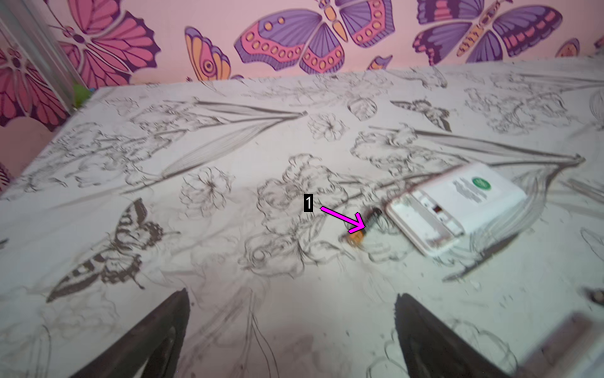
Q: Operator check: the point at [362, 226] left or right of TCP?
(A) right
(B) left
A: A
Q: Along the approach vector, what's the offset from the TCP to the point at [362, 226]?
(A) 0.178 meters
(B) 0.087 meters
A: B
